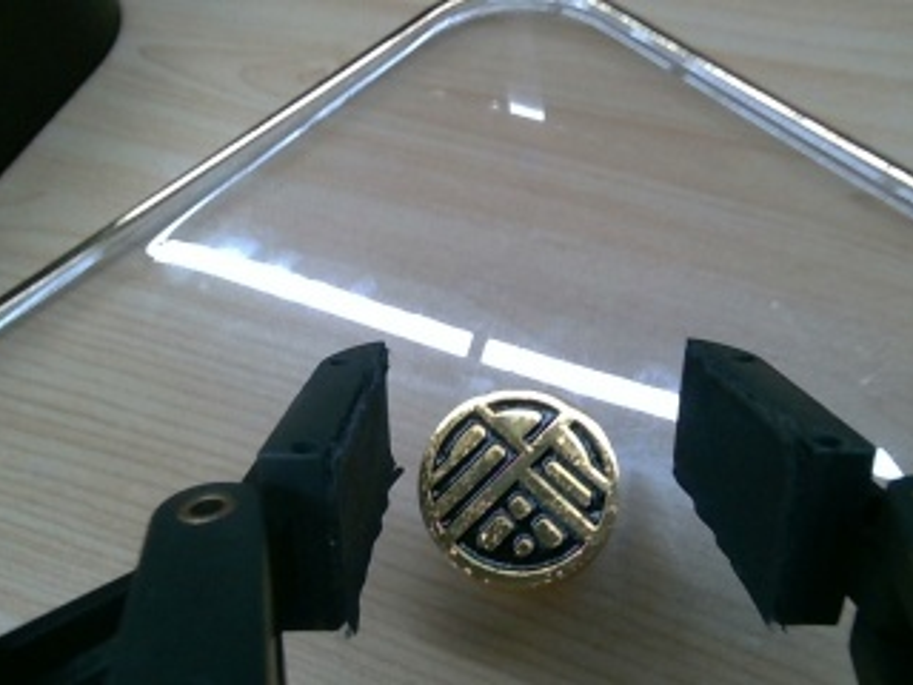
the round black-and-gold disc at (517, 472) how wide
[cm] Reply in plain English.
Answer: The span of the round black-and-gold disc at (517, 472) from edge to edge is 3.4 cm.
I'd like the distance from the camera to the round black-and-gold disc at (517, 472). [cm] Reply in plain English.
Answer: The round black-and-gold disc at (517, 472) sits 11.0 cm from the camera.
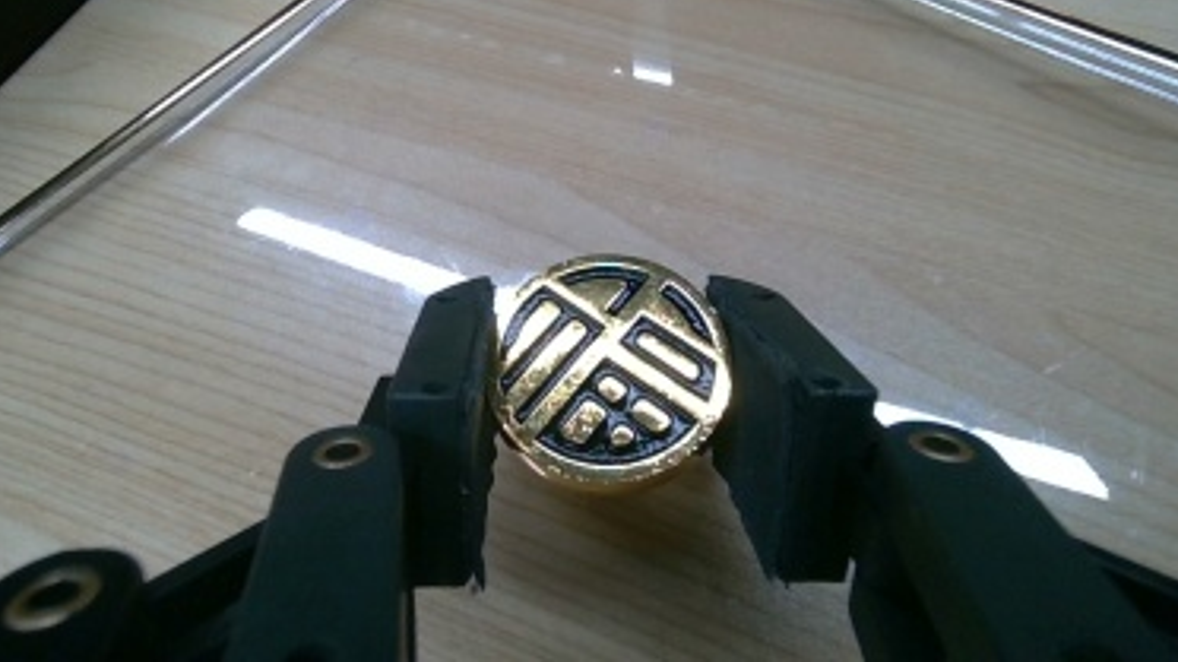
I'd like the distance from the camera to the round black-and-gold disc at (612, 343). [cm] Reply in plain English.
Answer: The round black-and-gold disc at (612, 343) sits 8.5 cm from the camera.
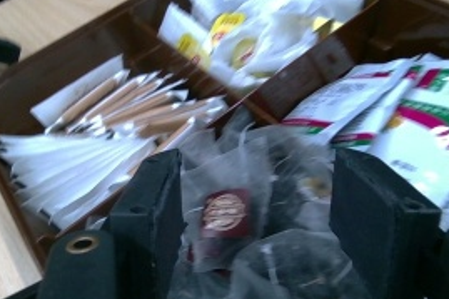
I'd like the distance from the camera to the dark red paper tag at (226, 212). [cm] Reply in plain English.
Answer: The dark red paper tag at (226, 212) sits 15.5 cm from the camera.
